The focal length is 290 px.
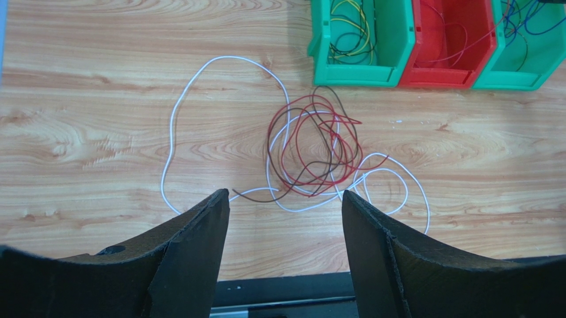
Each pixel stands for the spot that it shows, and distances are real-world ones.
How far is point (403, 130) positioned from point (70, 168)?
44.8cm

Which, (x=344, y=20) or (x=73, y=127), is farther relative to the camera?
(x=344, y=20)

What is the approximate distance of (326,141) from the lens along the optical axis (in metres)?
0.406

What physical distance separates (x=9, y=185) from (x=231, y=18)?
1.128 feet

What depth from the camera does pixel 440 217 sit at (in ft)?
1.390

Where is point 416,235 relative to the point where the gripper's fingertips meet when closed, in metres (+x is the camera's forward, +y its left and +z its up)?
(-0.060, -0.041, -0.004)

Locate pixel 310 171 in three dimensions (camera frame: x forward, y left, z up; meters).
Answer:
(0.391, -0.032, -0.013)

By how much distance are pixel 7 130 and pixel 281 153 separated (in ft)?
1.085

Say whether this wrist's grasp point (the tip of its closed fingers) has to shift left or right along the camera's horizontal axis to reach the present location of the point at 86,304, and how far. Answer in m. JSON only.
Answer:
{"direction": "left", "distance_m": 0.033}

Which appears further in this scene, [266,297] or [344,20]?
[344,20]

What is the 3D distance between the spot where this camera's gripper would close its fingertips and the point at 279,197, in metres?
0.238

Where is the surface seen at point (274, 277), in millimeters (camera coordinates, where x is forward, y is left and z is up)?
(375, 17, -151)

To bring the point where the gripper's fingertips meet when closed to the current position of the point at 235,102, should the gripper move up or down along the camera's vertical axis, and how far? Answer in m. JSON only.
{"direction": "up", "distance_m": 0.099}

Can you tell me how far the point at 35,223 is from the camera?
33.2cm

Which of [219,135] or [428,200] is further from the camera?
[428,200]

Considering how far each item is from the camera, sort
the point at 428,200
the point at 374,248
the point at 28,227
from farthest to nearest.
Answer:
1. the point at 428,200
2. the point at 28,227
3. the point at 374,248

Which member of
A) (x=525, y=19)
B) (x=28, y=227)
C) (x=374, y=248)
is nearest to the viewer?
(x=374, y=248)

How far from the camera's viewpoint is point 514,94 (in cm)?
47.1

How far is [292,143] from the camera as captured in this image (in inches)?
15.63

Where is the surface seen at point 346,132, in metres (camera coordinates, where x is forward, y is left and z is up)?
(0.413, -0.086, 0.042)

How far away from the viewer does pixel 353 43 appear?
0.428 m

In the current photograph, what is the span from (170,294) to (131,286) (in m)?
0.020

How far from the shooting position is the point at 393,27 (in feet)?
1.274

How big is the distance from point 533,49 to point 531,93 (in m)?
0.076

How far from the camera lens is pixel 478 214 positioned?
435mm

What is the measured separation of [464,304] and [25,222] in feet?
1.443

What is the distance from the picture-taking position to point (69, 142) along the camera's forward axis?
0.348 m
